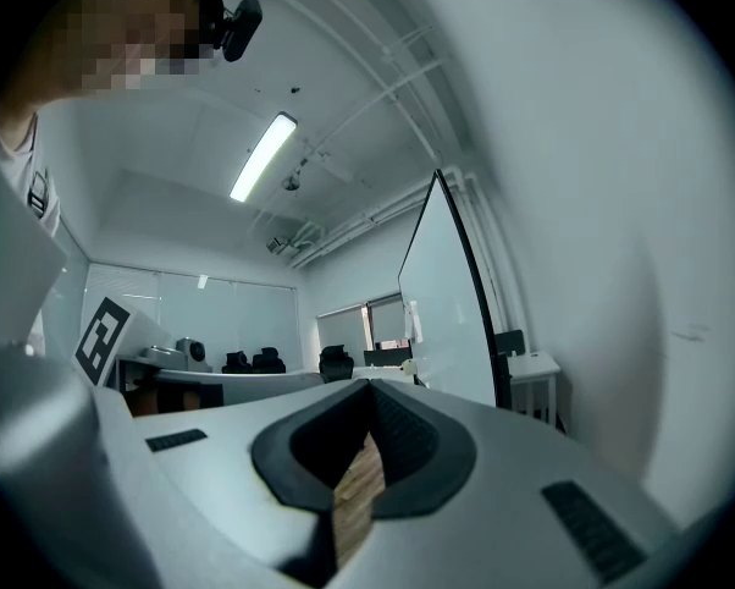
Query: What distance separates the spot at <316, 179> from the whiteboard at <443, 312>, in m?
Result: About 2.511 m
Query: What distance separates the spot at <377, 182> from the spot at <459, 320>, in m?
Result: About 2.527 m
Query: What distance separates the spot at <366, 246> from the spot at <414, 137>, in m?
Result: About 1.615 m
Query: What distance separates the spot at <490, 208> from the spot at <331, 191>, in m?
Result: About 2.128 m
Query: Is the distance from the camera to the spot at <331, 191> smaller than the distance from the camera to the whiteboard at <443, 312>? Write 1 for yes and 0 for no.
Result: 0
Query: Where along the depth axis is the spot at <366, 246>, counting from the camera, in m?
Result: About 2.769 m
